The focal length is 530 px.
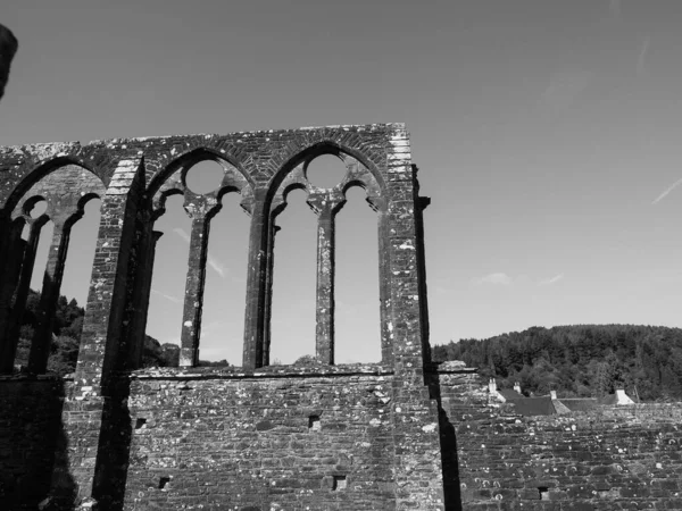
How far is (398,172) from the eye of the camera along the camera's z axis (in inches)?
386

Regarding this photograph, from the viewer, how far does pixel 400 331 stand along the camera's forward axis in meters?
8.75

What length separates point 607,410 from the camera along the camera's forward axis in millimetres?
9266

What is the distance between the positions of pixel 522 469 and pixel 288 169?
6.93 meters

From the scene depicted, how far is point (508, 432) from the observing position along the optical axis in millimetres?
8453

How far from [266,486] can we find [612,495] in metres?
5.34

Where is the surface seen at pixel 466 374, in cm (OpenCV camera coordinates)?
(214, 202, 898)

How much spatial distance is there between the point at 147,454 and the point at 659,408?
30.1 feet

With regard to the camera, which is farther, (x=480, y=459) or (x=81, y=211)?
(x=81, y=211)

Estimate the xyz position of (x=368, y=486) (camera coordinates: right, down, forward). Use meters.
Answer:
(0.44, 3.64, 8.30)

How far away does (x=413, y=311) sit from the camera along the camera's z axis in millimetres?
8812

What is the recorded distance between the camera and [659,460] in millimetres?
8125

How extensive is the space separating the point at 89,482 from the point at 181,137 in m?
6.63

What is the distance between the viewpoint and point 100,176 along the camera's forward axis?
11.0 m

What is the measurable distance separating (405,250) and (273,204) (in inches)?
118

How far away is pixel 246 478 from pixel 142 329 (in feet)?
12.0

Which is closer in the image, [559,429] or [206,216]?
[559,429]

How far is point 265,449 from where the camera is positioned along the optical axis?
8.62 metres

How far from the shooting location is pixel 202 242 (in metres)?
10.4

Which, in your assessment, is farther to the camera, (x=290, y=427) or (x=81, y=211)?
(x=81, y=211)

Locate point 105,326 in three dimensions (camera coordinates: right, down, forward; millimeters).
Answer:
(-4146, 1249, 9258)
